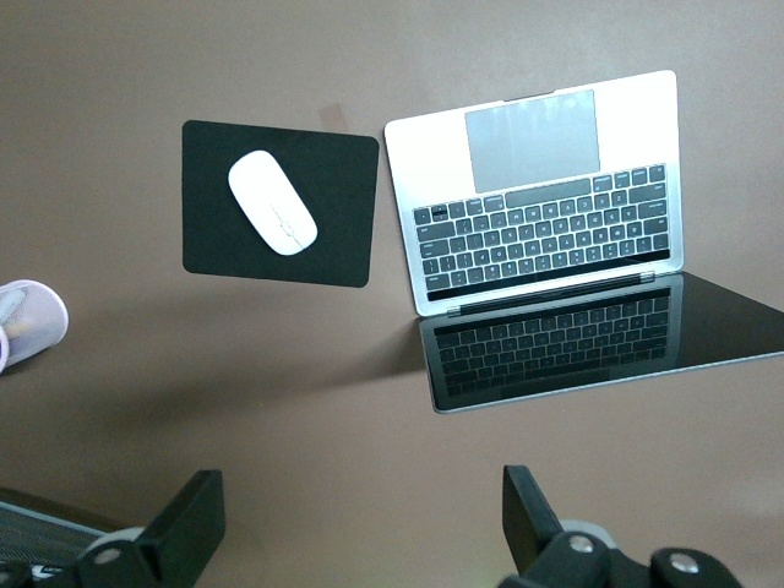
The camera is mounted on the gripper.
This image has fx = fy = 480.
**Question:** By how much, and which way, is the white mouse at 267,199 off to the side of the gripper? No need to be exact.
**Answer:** left by 12 centimetres

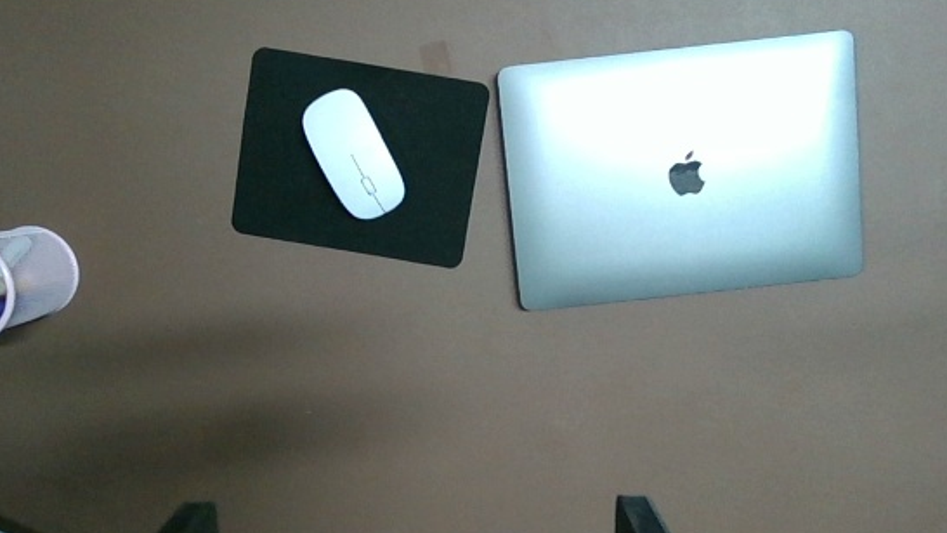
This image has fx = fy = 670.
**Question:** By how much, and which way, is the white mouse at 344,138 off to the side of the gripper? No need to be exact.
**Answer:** left by 9 centimetres

